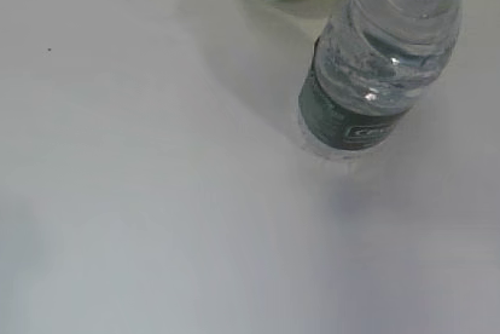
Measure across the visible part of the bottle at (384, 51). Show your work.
True size ≈ 5.8 cm
Edge pixels: (327, 19), (434, 80)
Size in the image = √((434 - 327)² + (80 - 19)²) = 123 px
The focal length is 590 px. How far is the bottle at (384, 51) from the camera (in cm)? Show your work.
Depth = focal length · true size / size in the image = 590 · 5.8 / 123 = 27.8 cm
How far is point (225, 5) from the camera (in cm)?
40.5
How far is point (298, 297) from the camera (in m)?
0.368
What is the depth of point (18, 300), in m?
0.378
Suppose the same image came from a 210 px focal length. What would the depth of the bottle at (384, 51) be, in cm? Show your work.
Depth = focal length · true size / size in the image = 210 · 5.8 / 123 = 9.9 cm
